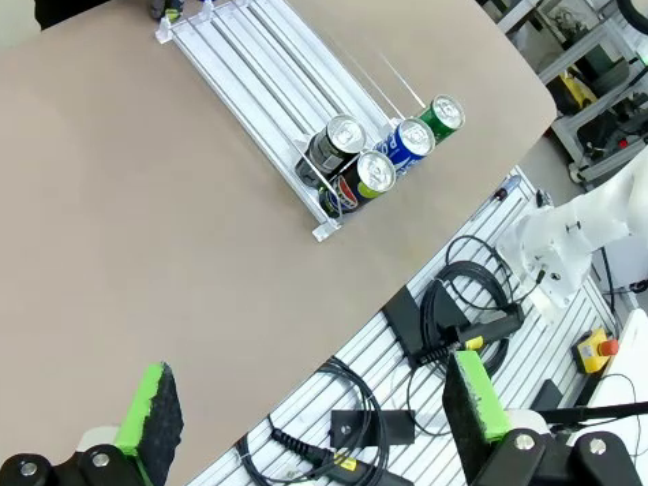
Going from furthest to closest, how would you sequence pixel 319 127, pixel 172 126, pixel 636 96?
pixel 636 96, pixel 319 127, pixel 172 126

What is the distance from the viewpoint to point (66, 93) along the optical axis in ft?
1.851

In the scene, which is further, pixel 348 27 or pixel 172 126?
pixel 348 27

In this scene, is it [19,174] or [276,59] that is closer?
[19,174]

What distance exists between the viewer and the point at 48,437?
456mm

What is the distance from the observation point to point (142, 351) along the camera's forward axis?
1.732 feet

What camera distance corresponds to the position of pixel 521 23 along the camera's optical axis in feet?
8.458

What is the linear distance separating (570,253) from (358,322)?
52.9 cm

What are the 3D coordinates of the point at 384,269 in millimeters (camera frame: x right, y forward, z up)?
(84, 690, -37)

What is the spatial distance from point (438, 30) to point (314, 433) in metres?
0.769

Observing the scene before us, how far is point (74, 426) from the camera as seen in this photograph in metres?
0.472

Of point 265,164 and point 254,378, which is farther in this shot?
point 265,164

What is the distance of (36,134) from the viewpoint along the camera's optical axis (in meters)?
0.536

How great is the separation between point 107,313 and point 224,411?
0.582 ft

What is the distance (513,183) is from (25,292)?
3.165 feet

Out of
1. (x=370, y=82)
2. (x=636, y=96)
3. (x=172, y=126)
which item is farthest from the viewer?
(x=636, y=96)

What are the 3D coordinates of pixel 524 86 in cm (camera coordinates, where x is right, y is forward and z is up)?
(43.6, 97.1, 33.0)

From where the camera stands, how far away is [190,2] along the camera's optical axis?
68.2 cm

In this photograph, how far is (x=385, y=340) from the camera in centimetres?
82.4

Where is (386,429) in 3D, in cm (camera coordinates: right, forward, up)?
(10.6, 76.8, -30.3)

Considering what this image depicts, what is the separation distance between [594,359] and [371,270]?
2.114 feet

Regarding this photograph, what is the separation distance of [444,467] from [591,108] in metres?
1.963

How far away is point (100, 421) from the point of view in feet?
1.595
